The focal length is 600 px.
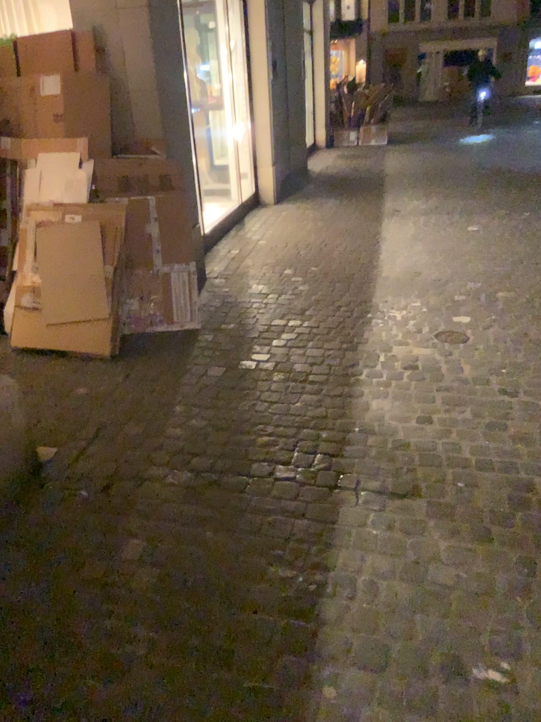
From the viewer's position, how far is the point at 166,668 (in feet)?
5.00

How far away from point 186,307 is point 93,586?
7.04ft

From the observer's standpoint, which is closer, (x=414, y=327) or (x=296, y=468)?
(x=296, y=468)

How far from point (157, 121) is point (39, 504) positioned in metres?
2.51

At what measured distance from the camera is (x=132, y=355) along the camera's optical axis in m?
3.35

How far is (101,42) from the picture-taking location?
11.8 ft

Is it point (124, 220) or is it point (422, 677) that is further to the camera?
point (124, 220)

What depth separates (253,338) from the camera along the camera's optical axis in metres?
3.51

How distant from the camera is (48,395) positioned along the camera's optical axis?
2.90 m

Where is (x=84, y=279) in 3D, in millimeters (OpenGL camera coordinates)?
(-1010, 404, -3277)

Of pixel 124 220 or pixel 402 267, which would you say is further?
pixel 402 267

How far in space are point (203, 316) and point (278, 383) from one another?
111 cm

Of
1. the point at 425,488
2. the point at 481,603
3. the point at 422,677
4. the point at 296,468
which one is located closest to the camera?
the point at 422,677

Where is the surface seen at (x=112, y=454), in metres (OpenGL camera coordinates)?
(-0.64, -0.41, -2.44)

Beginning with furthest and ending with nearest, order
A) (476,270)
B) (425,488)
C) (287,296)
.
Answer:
1. (476,270)
2. (287,296)
3. (425,488)

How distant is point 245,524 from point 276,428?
2.06 feet

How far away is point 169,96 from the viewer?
3.70 meters

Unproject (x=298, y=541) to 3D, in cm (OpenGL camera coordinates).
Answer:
(10, -61, -194)

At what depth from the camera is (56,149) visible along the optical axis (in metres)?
3.55

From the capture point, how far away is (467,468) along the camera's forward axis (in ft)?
7.46

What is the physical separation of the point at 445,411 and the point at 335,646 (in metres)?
1.35

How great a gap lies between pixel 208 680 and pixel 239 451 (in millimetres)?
1034

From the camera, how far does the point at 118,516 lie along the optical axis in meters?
2.08
